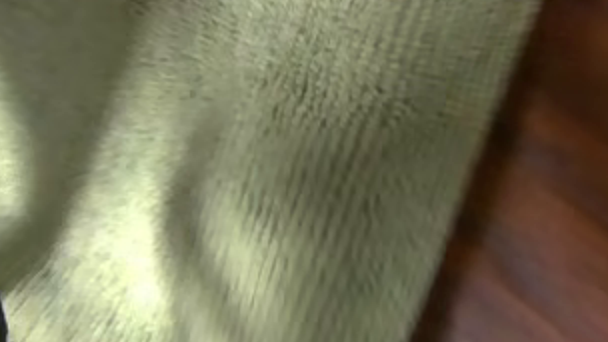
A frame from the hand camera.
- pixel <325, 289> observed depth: 12cm
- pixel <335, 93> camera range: 12cm
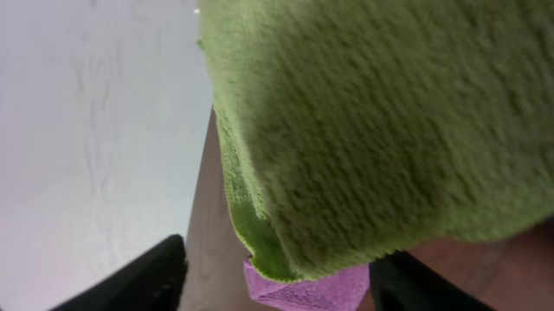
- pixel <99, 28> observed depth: 30cm
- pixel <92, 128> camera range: 38cm
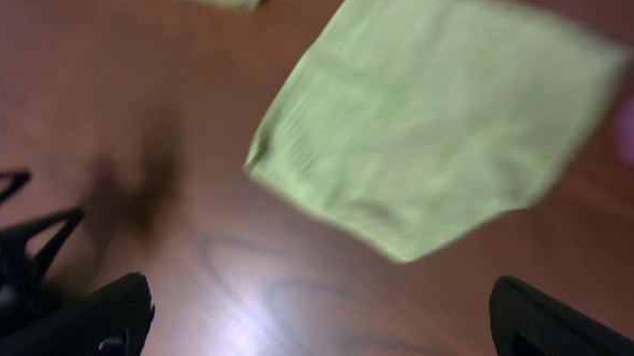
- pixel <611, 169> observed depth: 32cm
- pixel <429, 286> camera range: 34cm
